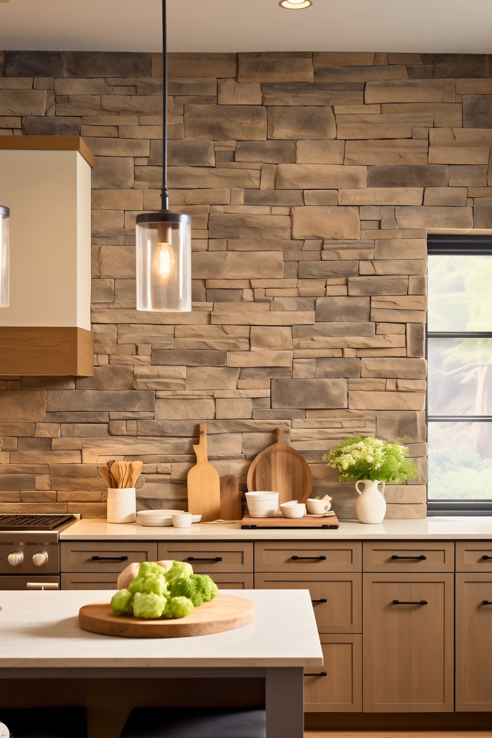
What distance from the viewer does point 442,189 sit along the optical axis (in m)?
4.25

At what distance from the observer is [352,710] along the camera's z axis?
3.68 metres

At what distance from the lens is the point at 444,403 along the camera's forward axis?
4478 mm

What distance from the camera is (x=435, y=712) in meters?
3.74

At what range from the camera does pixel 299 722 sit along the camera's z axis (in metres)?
2.04

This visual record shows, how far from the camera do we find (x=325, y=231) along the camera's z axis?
167 inches

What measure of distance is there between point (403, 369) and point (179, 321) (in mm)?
1217

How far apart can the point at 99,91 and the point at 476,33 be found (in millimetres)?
1966

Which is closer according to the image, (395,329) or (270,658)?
(270,658)

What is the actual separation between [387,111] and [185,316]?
1.54m

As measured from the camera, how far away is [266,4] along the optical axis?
11.9 ft

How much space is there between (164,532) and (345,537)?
2.77 feet

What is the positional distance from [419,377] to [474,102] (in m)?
1.50

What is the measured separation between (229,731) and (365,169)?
299cm

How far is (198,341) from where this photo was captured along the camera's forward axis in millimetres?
4223

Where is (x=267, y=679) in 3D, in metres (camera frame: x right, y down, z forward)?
(0.06, 0.79, 2.03)

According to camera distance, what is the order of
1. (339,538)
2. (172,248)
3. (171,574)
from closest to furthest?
(172,248) < (171,574) < (339,538)

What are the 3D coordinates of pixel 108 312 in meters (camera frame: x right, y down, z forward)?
(-0.73, -0.30, 4.22)

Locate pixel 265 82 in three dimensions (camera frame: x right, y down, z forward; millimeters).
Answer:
(103, -1533, 4239)

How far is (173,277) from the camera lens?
6.26ft

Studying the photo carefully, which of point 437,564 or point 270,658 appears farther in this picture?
point 437,564

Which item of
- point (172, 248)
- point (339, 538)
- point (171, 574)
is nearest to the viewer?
point (172, 248)
